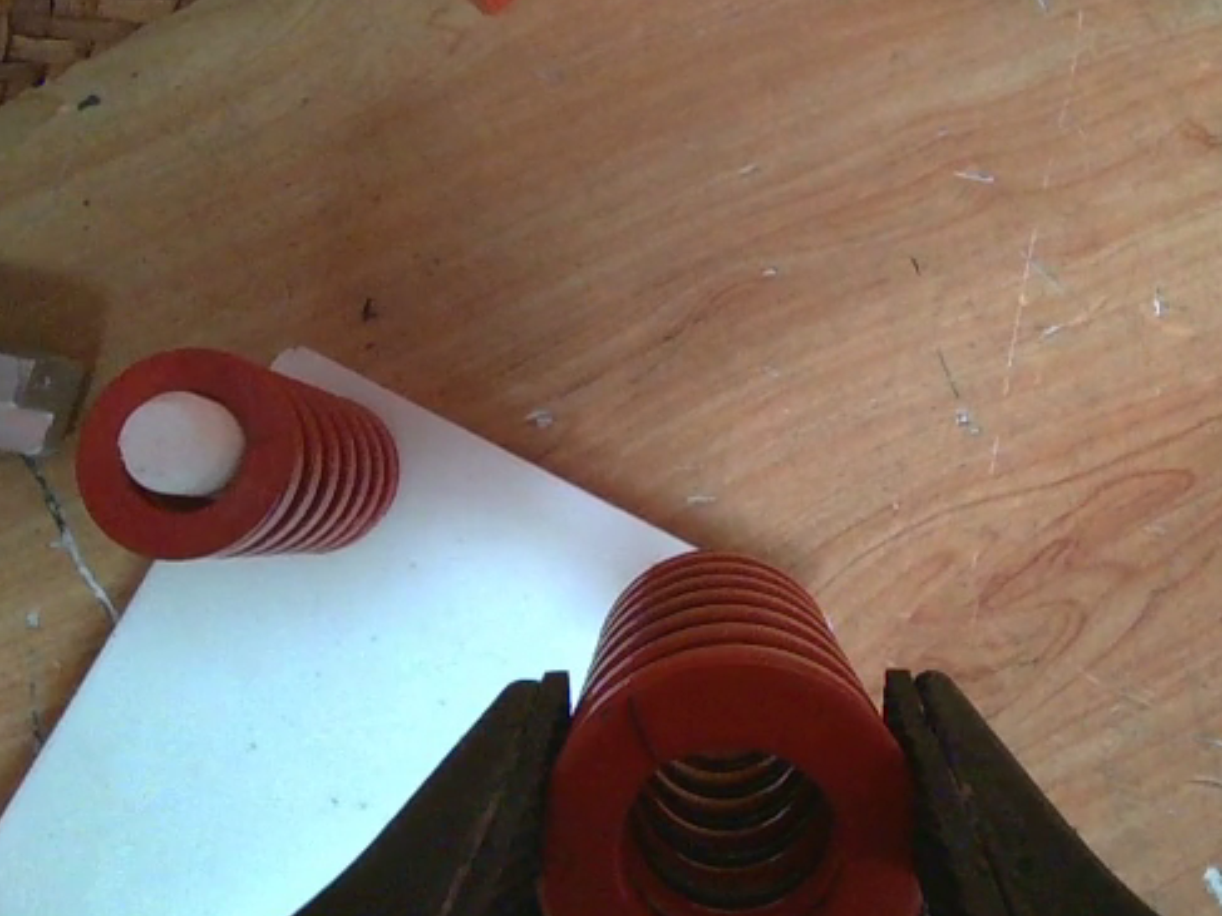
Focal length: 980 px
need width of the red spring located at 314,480 2.7 cm
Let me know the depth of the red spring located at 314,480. 14.7 cm
